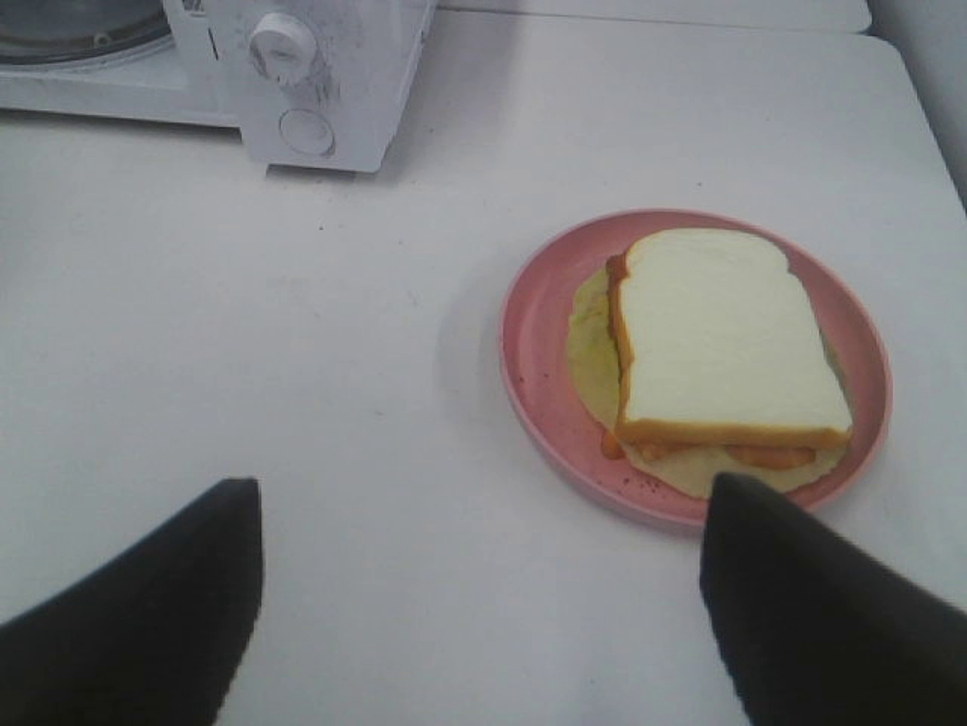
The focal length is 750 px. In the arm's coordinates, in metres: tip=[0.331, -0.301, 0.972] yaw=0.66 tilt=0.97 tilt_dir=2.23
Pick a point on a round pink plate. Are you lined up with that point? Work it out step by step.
Round pink plate: pixel (540, 363)
Where the gripper would land if it went straight down: below the picture
Offset right in the picture ~ 0.040 m
Offset up in the picture ~ 0.188 m
Picture right, in the arm's axes = (cos(yaw), sin(yaw)) = (cos(0.66), sin(0.66)) = (0.790, 0.613)
Picture up, in the arm's axes = (-sin(yaw), cos(yaw)) = (-0.613, 0.790)
Move = offset right * picture right + offset up * picture up = 0.040 * (0.790, 0.613) + 0.188 * (-0.613, 0.790) = (-0.084, 0.173) m
Target = tip + move = (0.331, -0.301) + (-0.084, 0.173) = (0.247, -0.128) m
Length of the move = sqrt((-0.084)**2 + 0.173**2) = 0.192 m
Lined up (within 0.02 m)? 0.192 >= 0.02, so no
